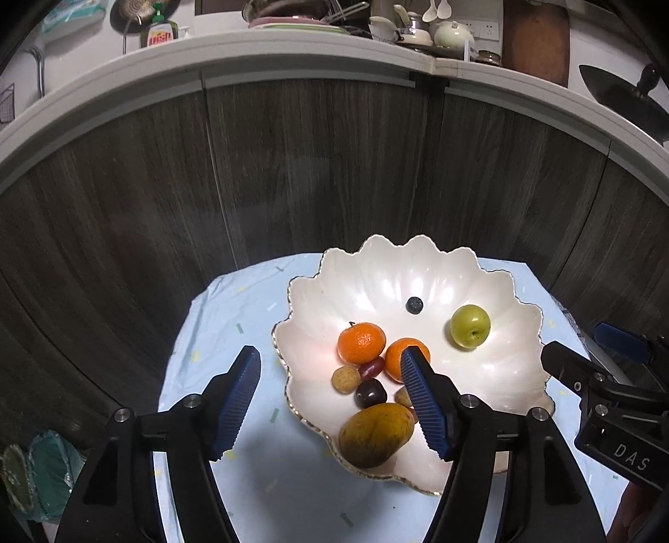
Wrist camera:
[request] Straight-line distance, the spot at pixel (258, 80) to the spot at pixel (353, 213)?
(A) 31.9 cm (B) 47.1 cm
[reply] (A) 31.9 cm
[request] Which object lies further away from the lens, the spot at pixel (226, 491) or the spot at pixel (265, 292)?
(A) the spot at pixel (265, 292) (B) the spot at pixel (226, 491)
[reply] (A) the spot at pixel (265, 292)
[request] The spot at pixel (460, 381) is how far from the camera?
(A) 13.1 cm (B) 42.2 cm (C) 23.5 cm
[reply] (C) 23.5 cm
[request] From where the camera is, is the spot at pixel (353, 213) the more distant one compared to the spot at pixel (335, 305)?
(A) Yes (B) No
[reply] (A) Yes
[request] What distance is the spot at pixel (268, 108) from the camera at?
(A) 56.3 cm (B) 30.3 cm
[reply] (B) 30.3 cm
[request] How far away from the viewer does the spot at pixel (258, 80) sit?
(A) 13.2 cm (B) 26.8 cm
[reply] (B) 26.8 cm
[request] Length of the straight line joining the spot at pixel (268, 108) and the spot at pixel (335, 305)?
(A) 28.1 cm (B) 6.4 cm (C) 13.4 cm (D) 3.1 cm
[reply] (A) 28.1 cm
